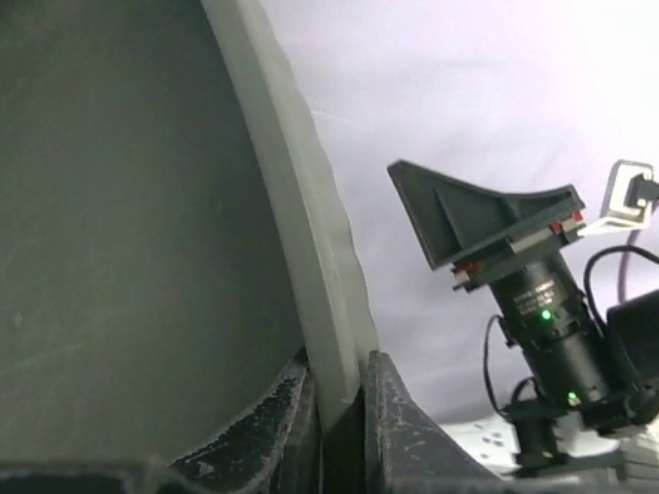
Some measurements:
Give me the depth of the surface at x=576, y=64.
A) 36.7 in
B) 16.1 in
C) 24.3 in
C

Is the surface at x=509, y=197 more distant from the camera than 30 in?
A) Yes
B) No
B

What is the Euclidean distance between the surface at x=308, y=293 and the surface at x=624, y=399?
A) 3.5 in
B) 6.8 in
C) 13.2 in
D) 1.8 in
C

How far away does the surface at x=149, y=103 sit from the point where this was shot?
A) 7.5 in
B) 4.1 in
A

